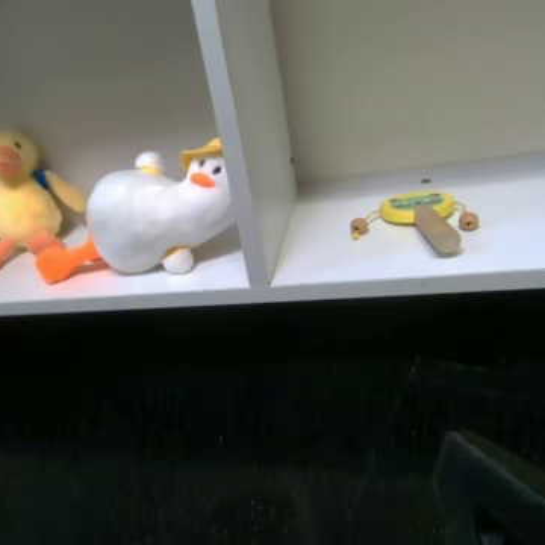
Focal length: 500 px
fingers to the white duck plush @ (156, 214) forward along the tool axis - 25 cm
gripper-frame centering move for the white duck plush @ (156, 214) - 4 cm to the left, 5 cm down
